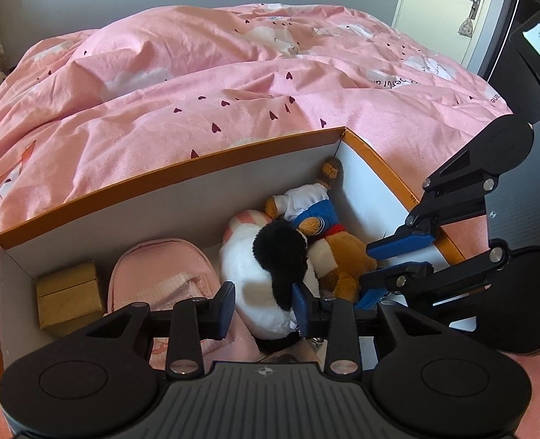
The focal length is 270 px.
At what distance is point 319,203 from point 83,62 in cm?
47.3

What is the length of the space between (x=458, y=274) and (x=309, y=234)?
0.399 ft

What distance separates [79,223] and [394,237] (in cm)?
20.7

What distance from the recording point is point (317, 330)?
0.101m

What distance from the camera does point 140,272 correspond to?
0.577 ft

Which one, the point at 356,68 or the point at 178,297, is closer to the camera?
the point at 178,297

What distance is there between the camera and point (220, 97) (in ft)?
1.037

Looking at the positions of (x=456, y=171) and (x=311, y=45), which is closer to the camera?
(x=456, y=171)

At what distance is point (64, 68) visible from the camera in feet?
1.062

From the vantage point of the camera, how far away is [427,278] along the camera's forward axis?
0.405 feet

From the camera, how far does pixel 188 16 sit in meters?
0.409

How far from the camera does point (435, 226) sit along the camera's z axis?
0.145m

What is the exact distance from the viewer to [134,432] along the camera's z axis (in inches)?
1.38

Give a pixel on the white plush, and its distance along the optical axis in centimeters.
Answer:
(260, 285), 16.9 centimeters

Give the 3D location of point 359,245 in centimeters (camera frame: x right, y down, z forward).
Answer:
(7.3, 2.1, 21.2)

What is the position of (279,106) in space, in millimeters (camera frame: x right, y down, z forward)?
(13, -148, 336)

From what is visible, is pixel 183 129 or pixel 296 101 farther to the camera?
pixel 296 101

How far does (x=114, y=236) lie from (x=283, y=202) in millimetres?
140
